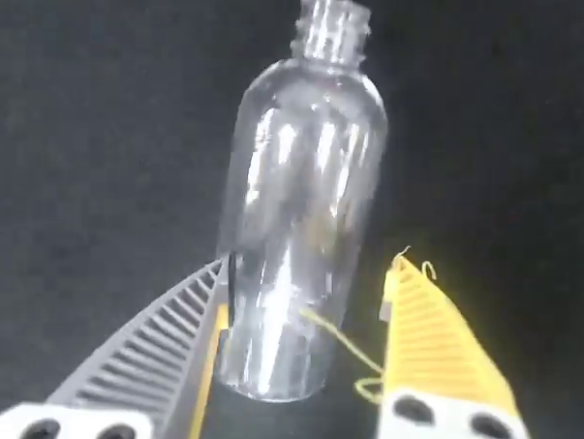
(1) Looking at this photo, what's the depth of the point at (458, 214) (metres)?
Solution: 0.161m
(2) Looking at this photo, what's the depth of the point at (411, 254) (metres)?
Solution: 0.166m
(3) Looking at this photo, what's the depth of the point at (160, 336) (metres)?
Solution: 0.095m
